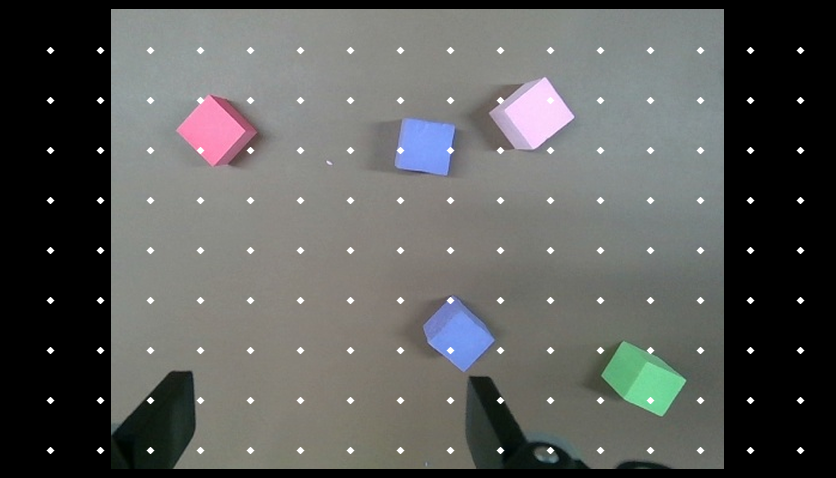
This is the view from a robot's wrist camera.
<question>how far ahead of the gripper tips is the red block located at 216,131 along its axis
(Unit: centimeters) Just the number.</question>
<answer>39.6</answer>
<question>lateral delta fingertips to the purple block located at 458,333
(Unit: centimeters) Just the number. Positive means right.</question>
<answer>+13.2</answer>
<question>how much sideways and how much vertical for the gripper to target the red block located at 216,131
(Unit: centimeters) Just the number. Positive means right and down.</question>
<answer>[-16.0, -13.7]</answer>
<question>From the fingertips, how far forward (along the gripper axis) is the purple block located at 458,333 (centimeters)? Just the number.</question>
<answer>40.3</answer>
